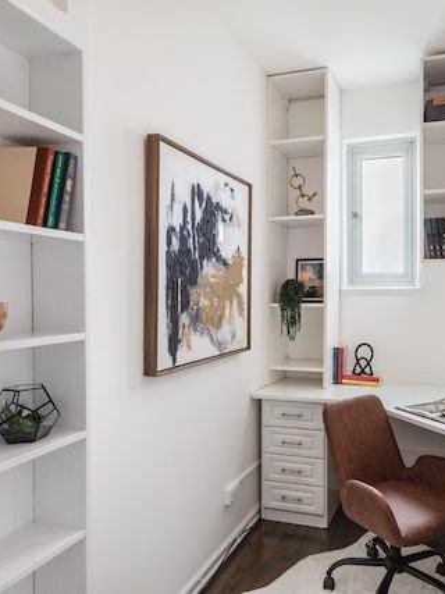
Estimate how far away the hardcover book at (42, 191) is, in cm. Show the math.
Edge pixels: (46, 147), (35, 226)
Real size ≈ 20.4 cm
Size in the image = sqrt((46 - 35)^2 + (226 - 147)^2) = 80 px
Focal length ≈ 480 px
Distance = focal length * real size / size in the image = 480 * 20.4 / 80 = 122.4 cm
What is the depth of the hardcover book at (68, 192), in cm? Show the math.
Edge pixels: (73, 153), (61, 230)
Real size ≈ 20.8 cm
Size in the image = sqrt((73 - 61)^2 + (230 - 153)^2) = 78 px
Distance = focal length * real size / size in the image = 480 * 20.8 / 78 = 128.0 cm
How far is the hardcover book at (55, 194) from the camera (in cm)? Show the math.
Edge pixels: (61, 151), (49, 228)
Real size ≈ 20.3 cm
Size in the image = sqrt((61 - 49)^2 + (228 - 151)^2) = 78 px
Distance = focal length * real size / size in the image = 480 * 20.3 / 78 = 124.9 cm
